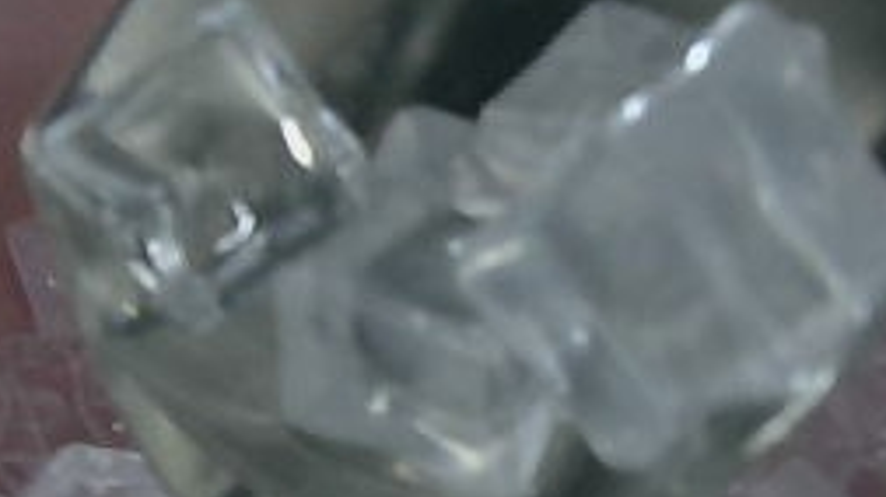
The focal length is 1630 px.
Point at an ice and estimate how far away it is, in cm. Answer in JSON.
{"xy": [190, 180], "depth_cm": 14.2}
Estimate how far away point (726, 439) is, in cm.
13.7
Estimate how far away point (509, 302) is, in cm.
13.4
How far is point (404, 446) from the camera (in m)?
0.140
